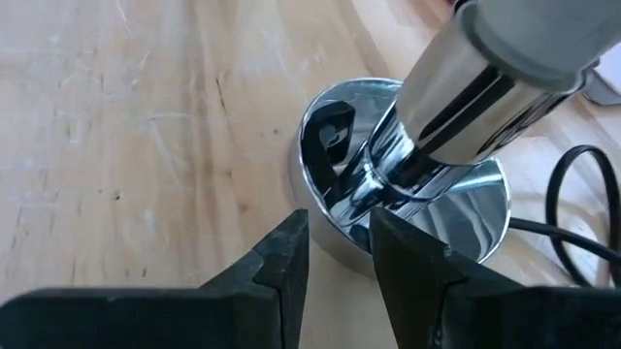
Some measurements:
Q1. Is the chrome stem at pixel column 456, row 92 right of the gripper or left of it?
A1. Right.

